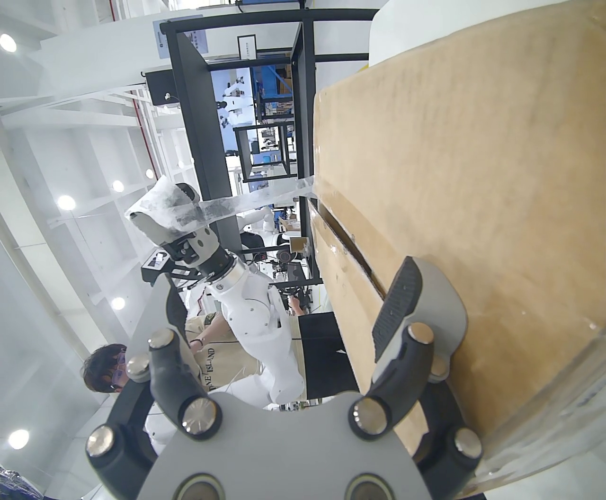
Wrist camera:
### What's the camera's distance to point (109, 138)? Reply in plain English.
About 3.81 metres.

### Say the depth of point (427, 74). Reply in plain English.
The depth is 0.08 metres.

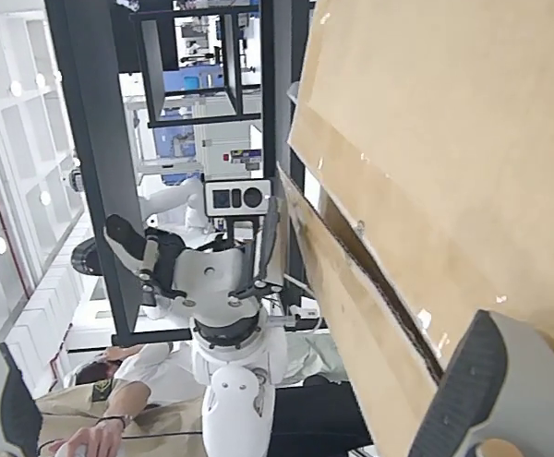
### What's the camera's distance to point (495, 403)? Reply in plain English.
About 0.08 metres.

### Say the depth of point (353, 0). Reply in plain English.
The depth is 0.24 metres.

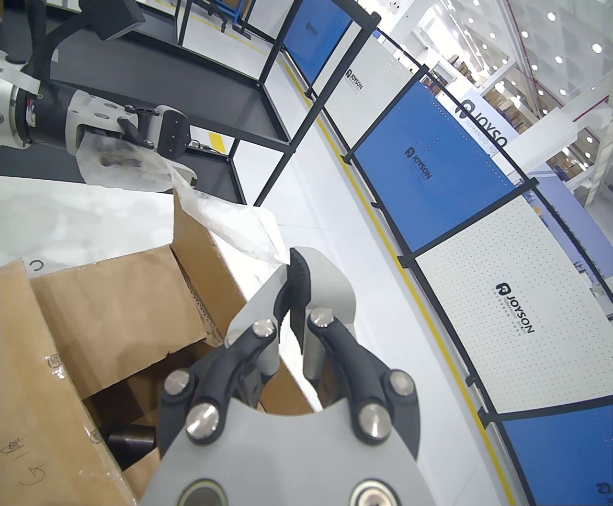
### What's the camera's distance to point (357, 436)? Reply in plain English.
About 0.05 metres.

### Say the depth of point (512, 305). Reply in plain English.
The depth is 1.64 metres.

